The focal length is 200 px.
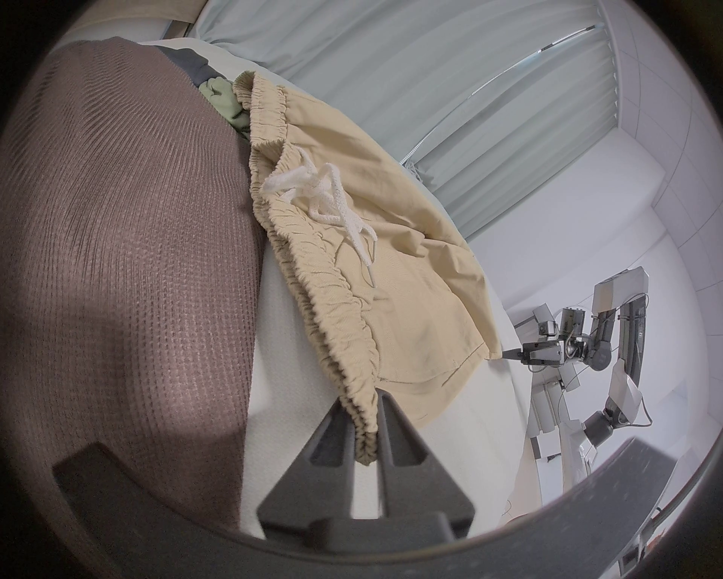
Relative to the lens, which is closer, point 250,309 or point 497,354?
point 250,309

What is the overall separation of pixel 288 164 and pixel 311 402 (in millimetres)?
135

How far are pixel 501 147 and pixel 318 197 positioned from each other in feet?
5.992

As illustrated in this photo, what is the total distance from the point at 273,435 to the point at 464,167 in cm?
180.3

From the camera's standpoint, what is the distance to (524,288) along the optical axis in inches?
67.14

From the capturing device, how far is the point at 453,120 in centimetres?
93.6

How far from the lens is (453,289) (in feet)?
0.950

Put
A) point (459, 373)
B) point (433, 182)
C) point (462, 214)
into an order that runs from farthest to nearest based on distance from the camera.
1. point (462, 214)
2. point (433, 182)
3. point (459, 373)

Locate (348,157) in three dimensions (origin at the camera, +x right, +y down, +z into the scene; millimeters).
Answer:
(-11, -113, 148)

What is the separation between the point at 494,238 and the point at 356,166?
2.296 m

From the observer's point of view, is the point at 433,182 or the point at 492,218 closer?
the point at 433,182

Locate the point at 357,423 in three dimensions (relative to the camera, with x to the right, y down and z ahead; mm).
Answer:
(-2, 52, 66)

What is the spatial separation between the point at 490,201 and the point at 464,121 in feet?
2.958

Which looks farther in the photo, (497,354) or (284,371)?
(497,354)

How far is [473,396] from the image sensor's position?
20.5 centimetres

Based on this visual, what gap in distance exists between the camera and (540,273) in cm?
154.2

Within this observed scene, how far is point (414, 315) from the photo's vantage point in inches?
7.08

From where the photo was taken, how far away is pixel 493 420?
0.696 feet

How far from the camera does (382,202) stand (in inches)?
7.02

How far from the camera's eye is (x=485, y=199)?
157.0 cm

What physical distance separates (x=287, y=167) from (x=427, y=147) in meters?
1.451

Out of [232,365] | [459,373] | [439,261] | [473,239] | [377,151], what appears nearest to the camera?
[232,365]

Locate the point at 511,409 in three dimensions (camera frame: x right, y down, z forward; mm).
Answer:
(294, 236, 286)
